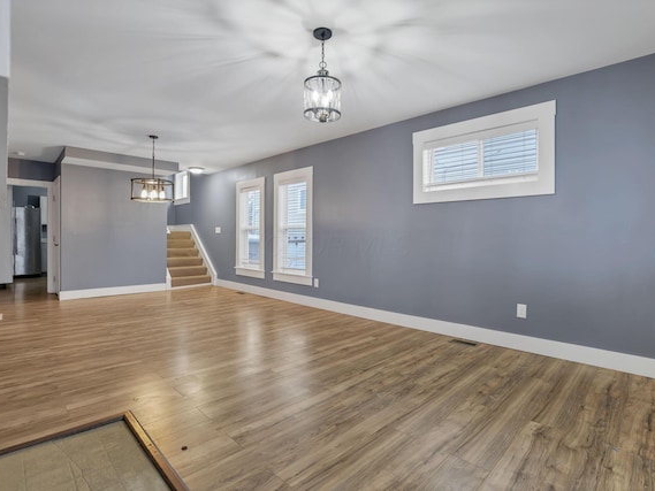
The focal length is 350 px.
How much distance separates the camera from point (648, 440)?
6.16 feet

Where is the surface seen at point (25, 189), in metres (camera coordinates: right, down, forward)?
(-7.65, -1.43, 9.21)

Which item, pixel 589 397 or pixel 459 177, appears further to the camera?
pixel 459 177

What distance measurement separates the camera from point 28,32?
2.54 m

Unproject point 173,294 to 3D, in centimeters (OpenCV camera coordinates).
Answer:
(-273, 88, 635)

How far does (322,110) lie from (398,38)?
809 mm

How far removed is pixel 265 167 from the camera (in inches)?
248

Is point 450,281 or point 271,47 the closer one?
point 271,47

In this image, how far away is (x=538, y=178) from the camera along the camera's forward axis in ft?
10.6

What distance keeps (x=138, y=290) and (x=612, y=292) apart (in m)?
6.87

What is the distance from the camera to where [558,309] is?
3.11 m

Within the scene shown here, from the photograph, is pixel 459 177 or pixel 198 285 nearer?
pixel 459 177

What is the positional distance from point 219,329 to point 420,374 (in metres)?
2.36

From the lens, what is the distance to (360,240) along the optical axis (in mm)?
4770

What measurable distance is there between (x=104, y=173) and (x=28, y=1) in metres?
4.46

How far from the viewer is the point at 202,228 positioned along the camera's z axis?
8052 mm

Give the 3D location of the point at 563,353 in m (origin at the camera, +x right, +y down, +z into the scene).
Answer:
(2.10, 0.96, 3.09)

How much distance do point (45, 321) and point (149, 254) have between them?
7.86 ft

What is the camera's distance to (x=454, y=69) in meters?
3.00

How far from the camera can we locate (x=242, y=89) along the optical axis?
343cm

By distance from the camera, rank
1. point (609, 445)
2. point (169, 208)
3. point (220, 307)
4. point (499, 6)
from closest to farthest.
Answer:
1. point (609, 445)
2. point (499, 6)
3. point (220, 307)
4. point (169, 208)

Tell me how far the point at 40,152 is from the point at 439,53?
628cm

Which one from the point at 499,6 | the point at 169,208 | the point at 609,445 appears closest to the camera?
the point at 609,445
